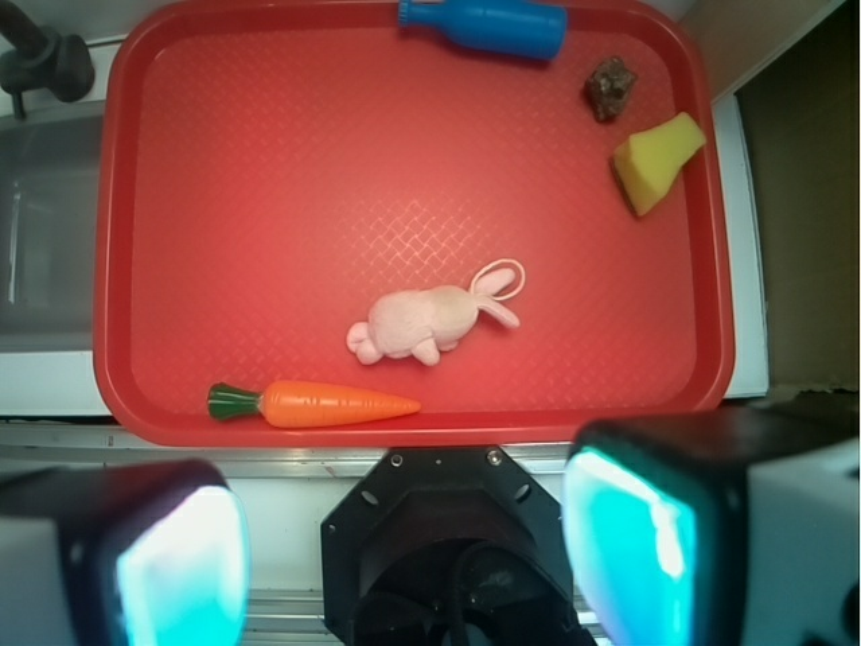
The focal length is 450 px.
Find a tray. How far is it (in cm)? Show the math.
Location: (404, 136)
Edge pixels: (98, 223), (724, 223)
Span in pixels = 724 − 98 = 626 px
True span ≈ 40.7 cm
Depth = focal length × true span ÷ span in pixels = 450 × 40.7 ÷ 626 = 29.3 cm
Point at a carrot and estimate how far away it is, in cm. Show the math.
Location: (312, 400)
Edge pixels: (207, 405), (419, 405)
Span in pixels = 419 − 207 = 212 px
True span ≈ 12.4 cm
Depth = focal length × true span ÷ span in pixels = 450 × 12.4 ÷ 212 = 26.3 cm
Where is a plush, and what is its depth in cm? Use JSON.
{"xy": [424, 319], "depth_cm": 25.1}
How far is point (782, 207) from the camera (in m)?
0.28
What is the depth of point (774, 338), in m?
0.29
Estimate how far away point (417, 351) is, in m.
0.26
